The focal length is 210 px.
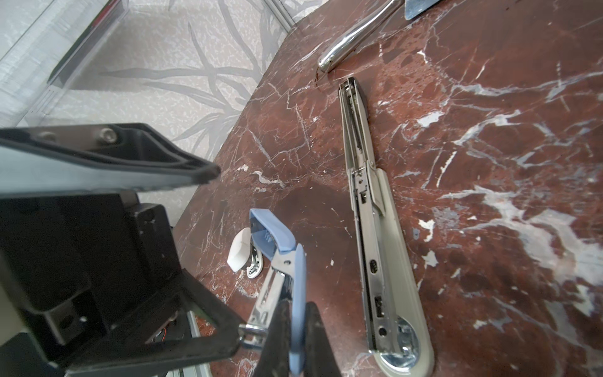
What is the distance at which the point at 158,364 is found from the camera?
9.3cm

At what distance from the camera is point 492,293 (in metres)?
0.12

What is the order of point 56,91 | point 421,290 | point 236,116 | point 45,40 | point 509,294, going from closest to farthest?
point 509,294, point 421,290, point 45,40, point 56,91, point 236,116

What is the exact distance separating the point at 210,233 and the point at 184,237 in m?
0.14

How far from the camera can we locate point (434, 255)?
152 mm

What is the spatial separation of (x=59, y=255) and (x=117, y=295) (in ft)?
0.13

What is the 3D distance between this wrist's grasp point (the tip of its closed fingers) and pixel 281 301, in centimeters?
0.8

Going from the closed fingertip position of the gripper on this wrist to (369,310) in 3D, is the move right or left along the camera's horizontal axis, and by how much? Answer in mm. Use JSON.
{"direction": "right", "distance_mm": 51}

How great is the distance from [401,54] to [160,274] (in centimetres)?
33.5

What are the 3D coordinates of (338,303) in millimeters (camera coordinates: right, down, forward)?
(39, 92, 184)

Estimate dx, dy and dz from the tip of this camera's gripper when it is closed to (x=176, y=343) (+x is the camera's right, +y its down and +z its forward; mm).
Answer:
(-54, 17, 5)

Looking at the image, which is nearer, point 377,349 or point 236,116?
point 377,349

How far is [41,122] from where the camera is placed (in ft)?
1.52

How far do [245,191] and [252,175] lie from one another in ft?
0.10

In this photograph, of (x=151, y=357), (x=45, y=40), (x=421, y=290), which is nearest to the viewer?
(x=151, y=357)

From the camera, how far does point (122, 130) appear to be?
10.6 centimetres

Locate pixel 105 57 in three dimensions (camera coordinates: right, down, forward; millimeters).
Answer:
(-445, -295, 504)

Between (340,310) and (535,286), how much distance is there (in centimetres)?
12.2

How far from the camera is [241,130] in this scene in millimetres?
573

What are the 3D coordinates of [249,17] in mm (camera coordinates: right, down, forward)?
(-137, -503, 661)

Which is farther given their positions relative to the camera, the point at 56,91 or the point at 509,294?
the point at 56,91

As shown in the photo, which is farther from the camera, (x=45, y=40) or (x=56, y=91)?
(x=56, y=91)

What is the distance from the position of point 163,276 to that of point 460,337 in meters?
0.19

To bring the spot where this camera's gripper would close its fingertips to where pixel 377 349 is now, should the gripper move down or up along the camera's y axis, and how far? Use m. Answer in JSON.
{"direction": "down", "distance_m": 0.039}

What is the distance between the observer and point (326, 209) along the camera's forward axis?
242 mm

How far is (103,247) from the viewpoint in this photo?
115 mm

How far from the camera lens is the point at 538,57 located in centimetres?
16.3
